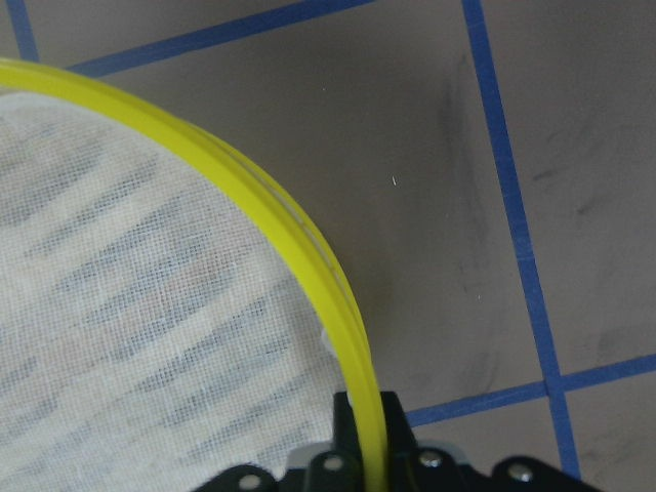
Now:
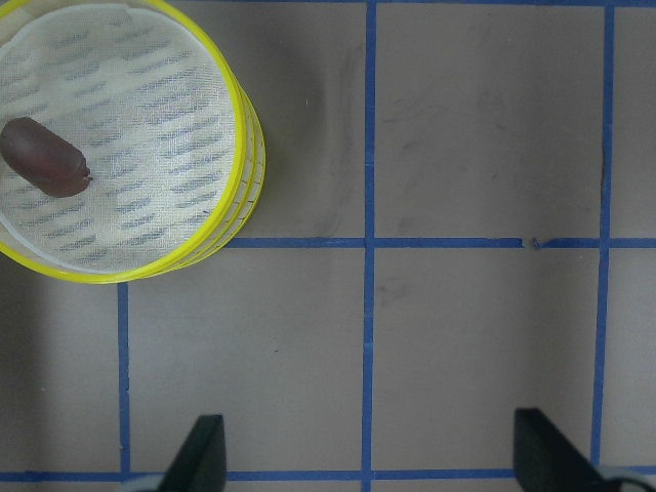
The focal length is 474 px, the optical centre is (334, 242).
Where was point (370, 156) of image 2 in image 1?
[524, 243]
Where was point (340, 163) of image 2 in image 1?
[475, 268]
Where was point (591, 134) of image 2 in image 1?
out of view
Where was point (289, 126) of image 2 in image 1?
[373, 228]
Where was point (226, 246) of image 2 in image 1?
hidden
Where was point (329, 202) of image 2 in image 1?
[471, 336]
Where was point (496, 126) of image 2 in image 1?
out of view
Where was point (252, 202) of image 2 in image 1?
hidden
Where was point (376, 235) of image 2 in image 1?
[563, 371]
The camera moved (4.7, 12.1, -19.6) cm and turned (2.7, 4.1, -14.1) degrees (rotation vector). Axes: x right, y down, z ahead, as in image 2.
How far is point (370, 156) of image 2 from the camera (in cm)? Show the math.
Match in image 1: (524, 243)
Lens distortion: small
With the camera's turn undone = (524, 243) rotated by (-2.7, -4.1, 14.1) degrees = (478, 306)
Parallax in y = 306 - 156 = 150 px
Pixels from centre = 306 - 242 = 64 px
Depth = (focal length × move down - pixels from centre × move ahead) / parallax = (474 × 12.1 - 64 × (-19.6)) / 150 = (5735.4 - (-1254.4)) / 150 = 6989.8 / 150 = 46.6 cm
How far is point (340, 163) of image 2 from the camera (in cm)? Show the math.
Match in image 1: (475, 268)
Lens distortion: small
With the camera's turn undone = (475, 268) rotated by (-2.7, -4.1, 14.1) degrees = (427, 319)
Parallax in y = 319 - 163 = 156 px
Pixels from centre = 319 - 242 = 77 px
Depth = (focal length × move down - pixels from centre × move ahead) / parallax = (474 × 12.1 - 77 × (-19.6)) / 156 = (5735.4 - (-1509.2)) / 156 = 7244.6 / 156 = 46.4 cm
